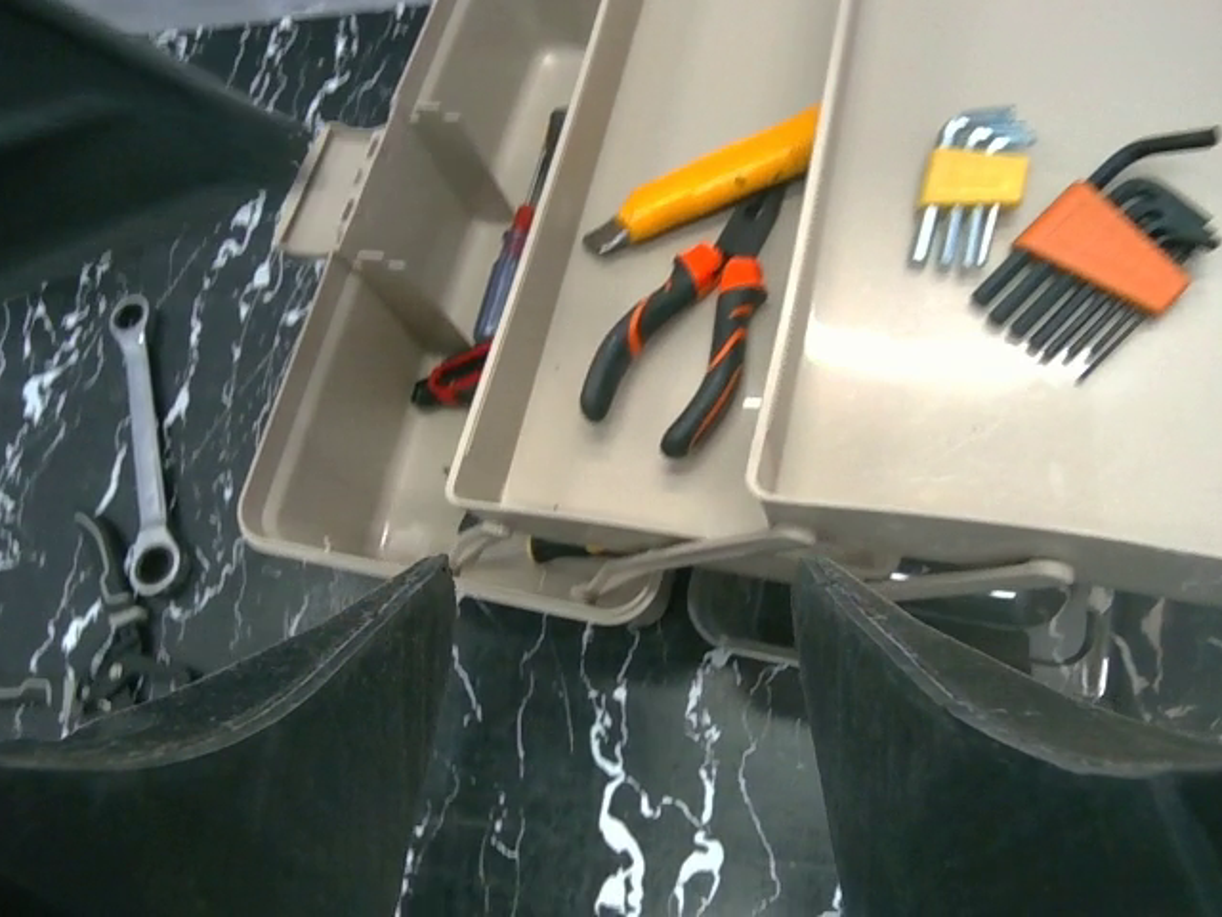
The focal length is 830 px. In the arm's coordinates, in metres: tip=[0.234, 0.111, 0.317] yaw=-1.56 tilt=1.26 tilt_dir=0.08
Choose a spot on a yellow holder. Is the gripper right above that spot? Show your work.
Yellow holder: pixel (970, 176)
Where the gripper would land: (741, 713)
Offset right in the picture ≈ 0.108 m
Offset up in the picture ≈ 0.159 m
Picture right, in the arm's axes = (cos(yaw), sin(yaw)) = (cos(-1.56), sin(-1.56)) = (0.011, -1.000)
Picture up, in the arm's axes = (-sin(yaw), cos(yaw)) = (1.000, 0.011)
Move = offset right × picture right + offset up × picture up = 0.108 × (0.011, -1.000) + 0.159 × (1.000, 0.011) = (0.160, -0.106) m
Goal = tip + move = (0.234, 0.111) + (0.160, -0.106) = (0.394, 0.005) m
Distance to move = √(0.160² + (-0.106)²) = 0.192 m
Lined up (within 0.02 m)? 0.192 ≥ 0.02, so no
